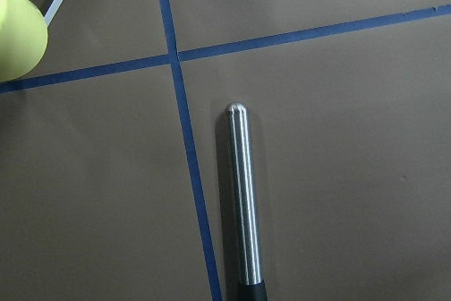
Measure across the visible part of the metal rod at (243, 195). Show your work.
Physical size: about 17.3 cm
Opposite edges: (235, 103), (252, 284)
Size in the image = sqrt((252 - 235)^2 + (284 - 103)^2) = 182 px
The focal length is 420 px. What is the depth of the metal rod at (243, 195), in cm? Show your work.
Distance = focal length * physical size / size in the image = 420 * 17.3 / 182 = 39.9 cm
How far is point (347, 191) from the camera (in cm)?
41.6
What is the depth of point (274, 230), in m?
0.416
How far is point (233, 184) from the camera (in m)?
0.407
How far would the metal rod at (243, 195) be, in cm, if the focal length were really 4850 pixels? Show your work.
Distance = focal length * physical size / size in the image = 4850 * 17.3 / 182 = 461.0 cm
